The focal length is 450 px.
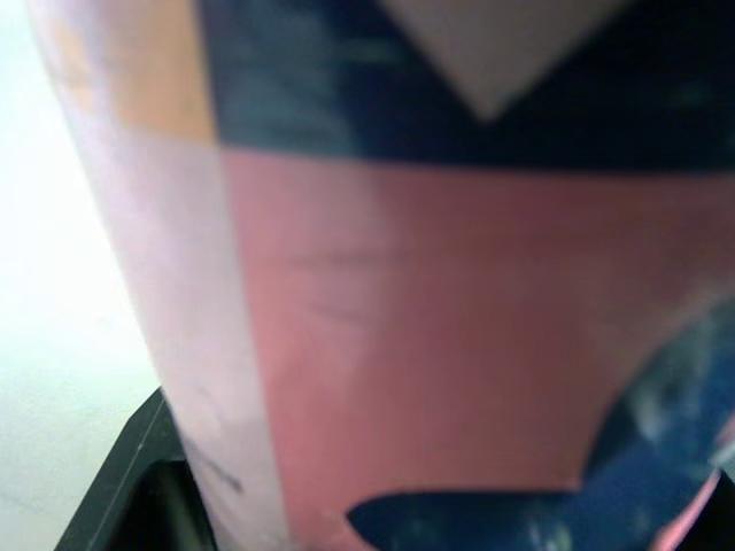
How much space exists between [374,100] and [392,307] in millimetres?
38

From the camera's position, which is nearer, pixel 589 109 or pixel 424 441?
pixel 589 109

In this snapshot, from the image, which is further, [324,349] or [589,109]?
[324,349]

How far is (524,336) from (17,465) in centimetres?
11.7

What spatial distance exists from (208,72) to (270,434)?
80 mm

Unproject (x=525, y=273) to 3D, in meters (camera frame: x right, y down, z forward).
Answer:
(0.031, 0.000, 0.090)

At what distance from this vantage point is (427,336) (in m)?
0.086

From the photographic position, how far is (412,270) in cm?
8.7

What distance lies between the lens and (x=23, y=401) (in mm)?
107

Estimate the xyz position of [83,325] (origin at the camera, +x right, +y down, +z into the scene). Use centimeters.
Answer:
(-7.3, 1.3, 11.4)

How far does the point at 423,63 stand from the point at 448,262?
0.126 ft

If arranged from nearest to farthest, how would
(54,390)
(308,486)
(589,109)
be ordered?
(589,109)
(308,486)
(54,390)

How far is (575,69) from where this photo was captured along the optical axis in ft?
0.197

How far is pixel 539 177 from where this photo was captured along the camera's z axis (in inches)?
2.52

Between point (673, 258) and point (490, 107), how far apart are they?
0.072 metres

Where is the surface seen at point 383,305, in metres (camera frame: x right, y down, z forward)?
(0.002, 0.006, 0.085)

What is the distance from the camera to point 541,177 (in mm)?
64

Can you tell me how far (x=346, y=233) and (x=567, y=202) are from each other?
49mm

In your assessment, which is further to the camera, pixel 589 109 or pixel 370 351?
pixel 370 351

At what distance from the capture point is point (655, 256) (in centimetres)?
10.5

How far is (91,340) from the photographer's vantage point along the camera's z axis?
0.113 metres

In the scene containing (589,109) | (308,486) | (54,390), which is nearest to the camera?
(589,109)

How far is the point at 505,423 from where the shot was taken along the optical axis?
8.5cm
